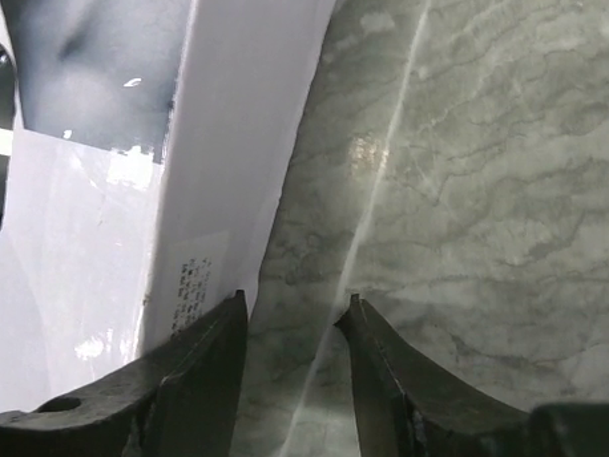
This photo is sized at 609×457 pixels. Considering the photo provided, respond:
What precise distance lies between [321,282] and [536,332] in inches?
2.37

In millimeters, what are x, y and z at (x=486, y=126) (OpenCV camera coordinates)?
(47, -26, 135)

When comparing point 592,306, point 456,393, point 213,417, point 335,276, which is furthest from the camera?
point 335,276

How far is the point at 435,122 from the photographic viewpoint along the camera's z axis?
0.14 m

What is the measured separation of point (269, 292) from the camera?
0.16 meters

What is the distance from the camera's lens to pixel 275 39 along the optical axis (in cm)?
13.5

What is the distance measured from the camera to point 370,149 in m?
0.15

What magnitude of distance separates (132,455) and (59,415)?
13mm

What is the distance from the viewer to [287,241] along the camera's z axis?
15.6cm

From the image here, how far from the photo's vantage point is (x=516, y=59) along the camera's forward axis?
0.431 feet

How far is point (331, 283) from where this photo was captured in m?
0.15

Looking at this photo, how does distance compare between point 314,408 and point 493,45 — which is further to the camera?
point 314,408

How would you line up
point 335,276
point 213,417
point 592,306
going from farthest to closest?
point 335,276 > point 592,306 > point 213,417

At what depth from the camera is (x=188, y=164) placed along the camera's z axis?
0.411 feet

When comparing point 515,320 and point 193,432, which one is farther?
point 515,320

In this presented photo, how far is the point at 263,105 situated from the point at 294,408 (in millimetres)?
91

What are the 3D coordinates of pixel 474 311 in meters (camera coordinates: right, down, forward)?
(0.046, 0.022, 0.140)

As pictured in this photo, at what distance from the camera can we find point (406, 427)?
0.07 m

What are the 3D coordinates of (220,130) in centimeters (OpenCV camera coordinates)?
(-2.1, -2.4, 13.1)

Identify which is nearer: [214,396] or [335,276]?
[214,396]

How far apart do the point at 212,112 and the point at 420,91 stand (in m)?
0.06

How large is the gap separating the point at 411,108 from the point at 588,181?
0.158 ft

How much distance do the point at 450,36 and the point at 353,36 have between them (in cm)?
2.6
